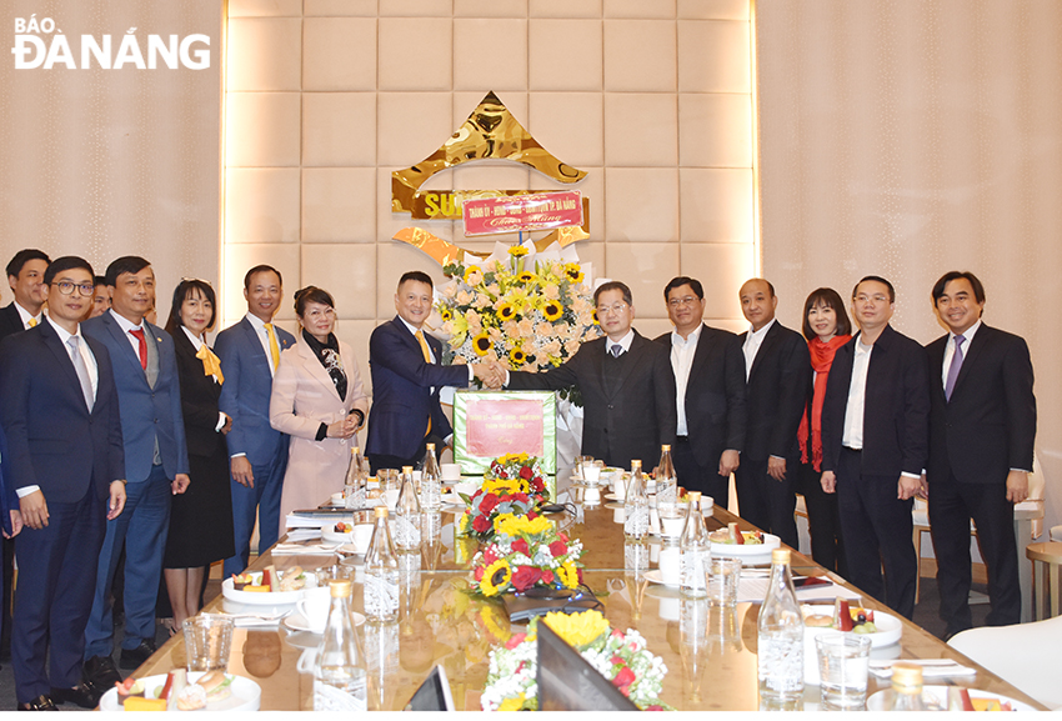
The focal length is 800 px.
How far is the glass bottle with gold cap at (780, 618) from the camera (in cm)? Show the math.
Endpoints: (780, 548), (780, 708)
True size ≈ 23.5 cm
Size in the image = 708 - 548 = 160 px
Depth = focal length * true size / size in the image = 800 * 23.5 / 160 = 117.5 cm
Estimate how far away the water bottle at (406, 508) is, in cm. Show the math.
Endpoints: (408, 466), (407, 550)
True size ≈ 20.8 cm
Size in the image = sqrt((408 - 407)^2 + (550 - 466)^2) = 84 px
Depth = focal length * true size / size in the image = 800 * 20.8 / 84 = 198.1 cm
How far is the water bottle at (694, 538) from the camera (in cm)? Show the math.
Endpoints: (698, 492), (694, 597)
True size ≈ 21.7 cm
Size in the image = sqrt((698 - 694)^2 + (597 - 492)^2) = 105 px
Depth = focal length * true size / size in the image = 800 * 21.7 / 105 = 165.3 cm
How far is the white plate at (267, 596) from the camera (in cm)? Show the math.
Endpoints: (222, 583), (303, 597)
True size ≈ 16.2 cm
Size in the image = sqrt((303 - 222)^2 + (597 - 583)^2) = 82 px
Depth = focal length * true size / size in the image = 800 * 16.2 / 82 = 158.0 cm
